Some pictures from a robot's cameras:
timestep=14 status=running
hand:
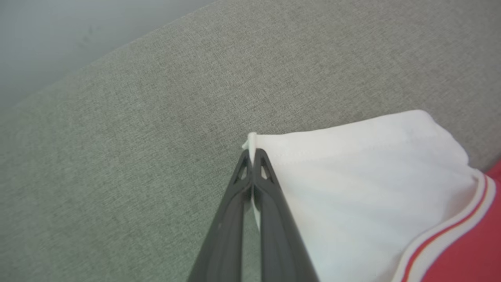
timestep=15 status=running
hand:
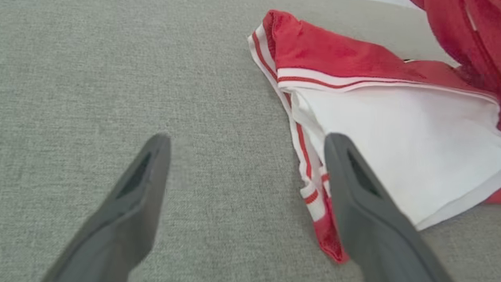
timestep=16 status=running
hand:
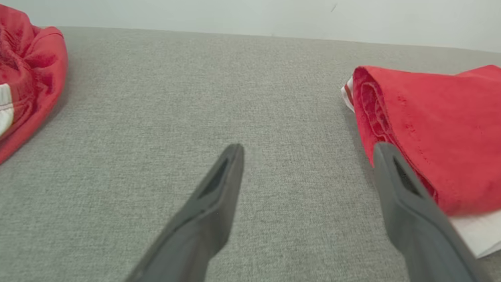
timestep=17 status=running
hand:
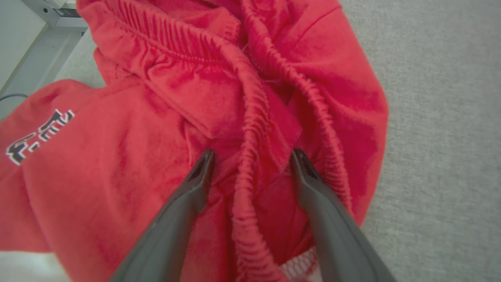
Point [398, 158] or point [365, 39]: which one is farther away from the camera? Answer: Point [365, 39] is deeper.
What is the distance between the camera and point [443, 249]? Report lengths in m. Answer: I'd estimate 0.066 metres.
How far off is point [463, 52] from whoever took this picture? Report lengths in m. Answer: Looks like 0.092 metres.
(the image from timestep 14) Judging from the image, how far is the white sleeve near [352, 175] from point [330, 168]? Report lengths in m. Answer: roughly 0.014 metres
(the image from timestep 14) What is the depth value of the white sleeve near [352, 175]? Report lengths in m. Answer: The white sleeve near [352, 175] sits about 0.121 metres away.
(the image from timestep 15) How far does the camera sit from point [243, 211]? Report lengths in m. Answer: Around 0.192 metres.
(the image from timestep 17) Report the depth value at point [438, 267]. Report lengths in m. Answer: Depth: 0.064 metres.
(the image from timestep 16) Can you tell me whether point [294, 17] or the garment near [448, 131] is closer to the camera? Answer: The nearer one is the garment near [448, 131].
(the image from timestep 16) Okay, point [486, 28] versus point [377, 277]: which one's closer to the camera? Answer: Point [377, 277] is the nearer one.
